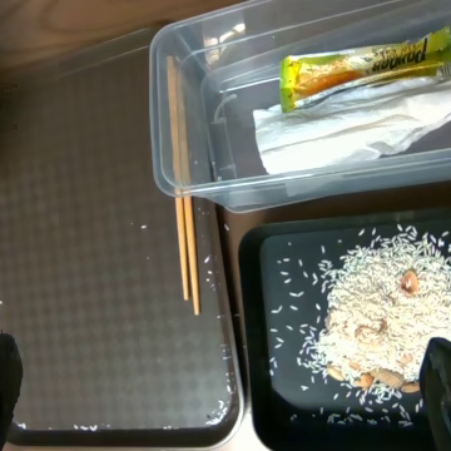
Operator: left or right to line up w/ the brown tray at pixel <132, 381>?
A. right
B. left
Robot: B
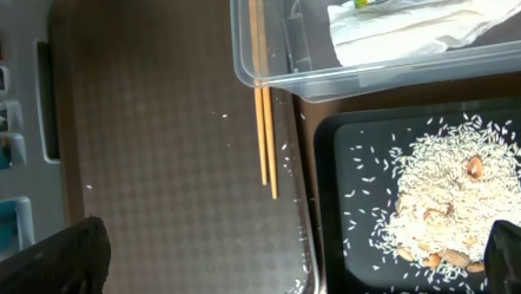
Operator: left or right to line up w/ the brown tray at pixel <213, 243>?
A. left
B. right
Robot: A
